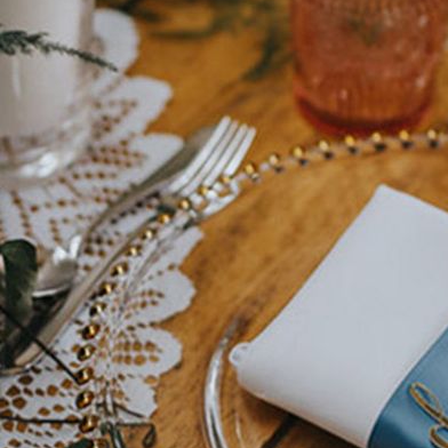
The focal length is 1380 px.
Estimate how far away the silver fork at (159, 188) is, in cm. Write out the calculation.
Endpoints: (0, 365), (252, 126)
True size ≈ 18.8 cm
Size in the image = √((252 − 0)² + (365 − 126)²) = 347 px
Distance = focal length × true size / size in the image = 1380 × 18.8 / 347 = 74.8 cm
